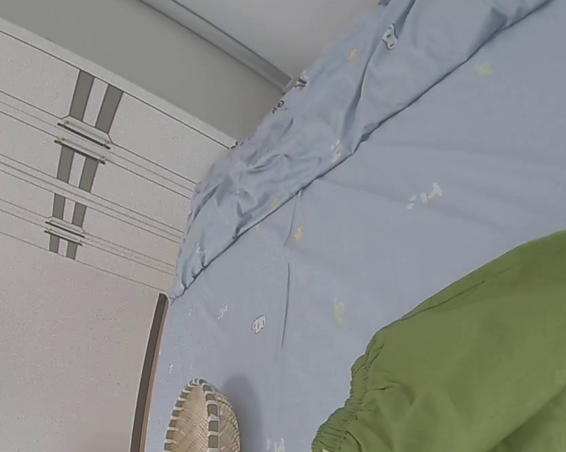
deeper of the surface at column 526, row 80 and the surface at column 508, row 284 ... surface at column 526, row 80
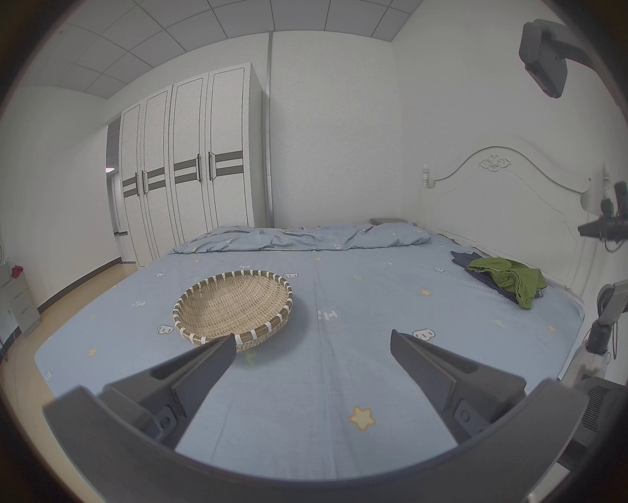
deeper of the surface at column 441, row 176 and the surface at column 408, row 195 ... surface at column 408, row 195
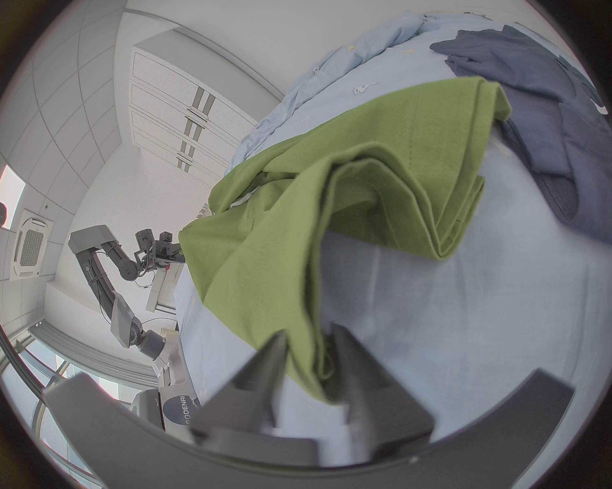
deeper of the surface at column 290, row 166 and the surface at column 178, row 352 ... surface at column 178, row 352
